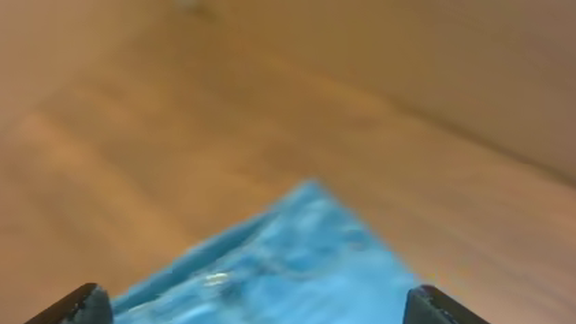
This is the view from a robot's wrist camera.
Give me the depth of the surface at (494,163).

Looks like 0.644 m.

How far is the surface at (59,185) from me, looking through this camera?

Looks like 0.660 m.

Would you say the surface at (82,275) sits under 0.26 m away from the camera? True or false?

False.

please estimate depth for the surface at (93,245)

The camera is 0.596 m from the surface at (93,245).

